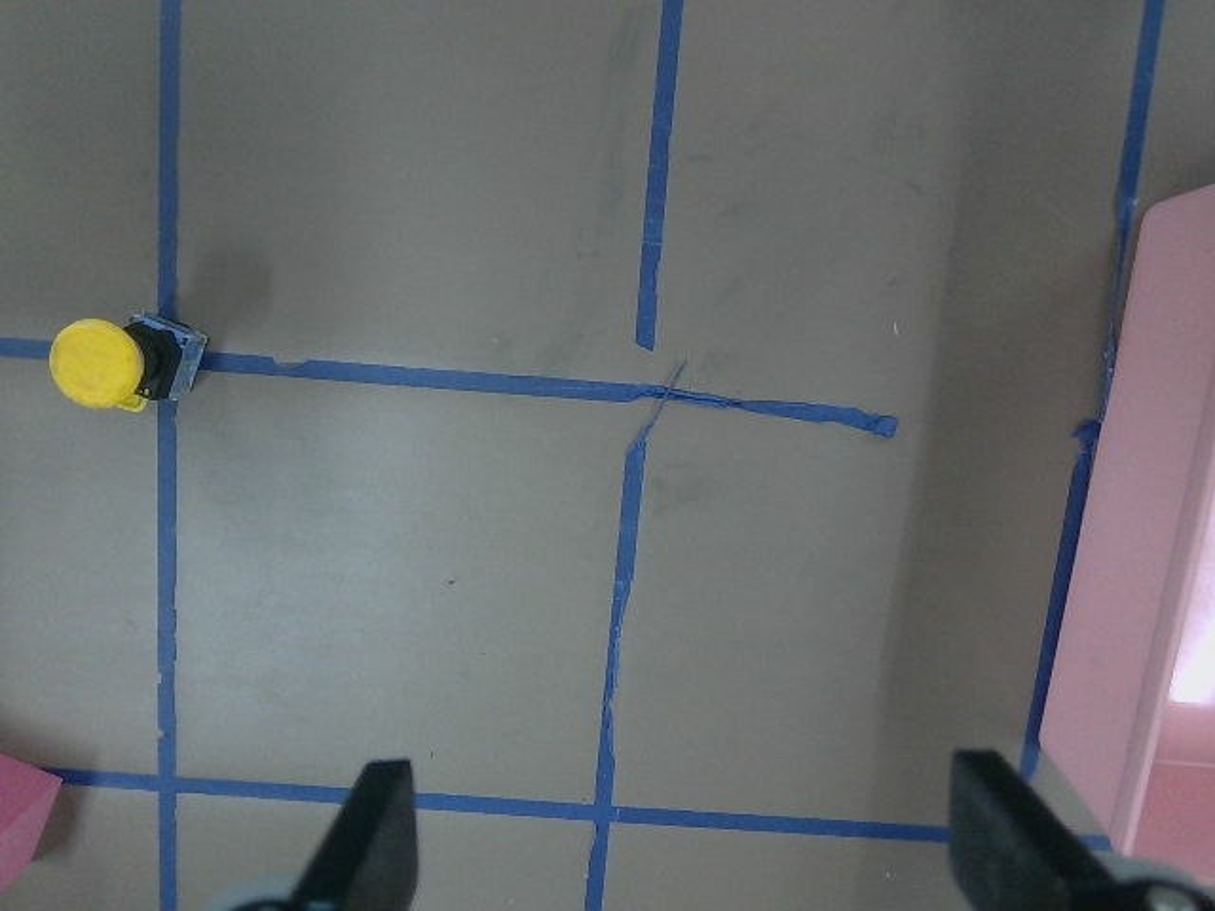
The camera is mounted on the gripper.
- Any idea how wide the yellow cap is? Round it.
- I'd estimate 4 cm.
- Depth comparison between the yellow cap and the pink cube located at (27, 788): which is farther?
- The pink cube lies farther out.
